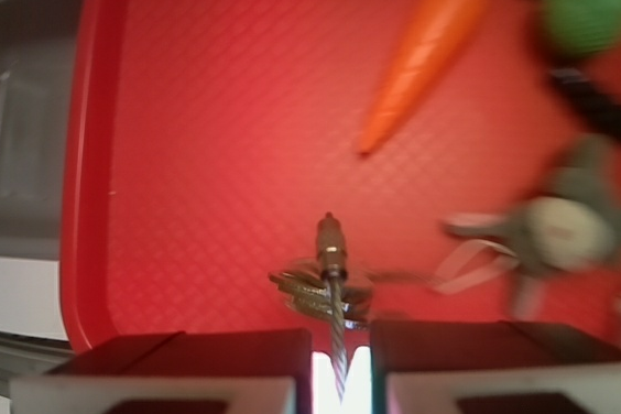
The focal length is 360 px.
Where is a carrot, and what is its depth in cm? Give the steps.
Position in the image: (450, 9)
Edges: (403, 37), (447, 64)
Size in pixels = √((447 − 403)² + (64 − 37)²) = 52 px
Real size ≈ 2.8 cm
Depth = focal length × real size / size in pixels = 360 × 2.8 / 52 = 19.4 cm
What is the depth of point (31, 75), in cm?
22.4
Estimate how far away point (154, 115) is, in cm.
21.0
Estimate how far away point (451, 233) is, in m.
0.20
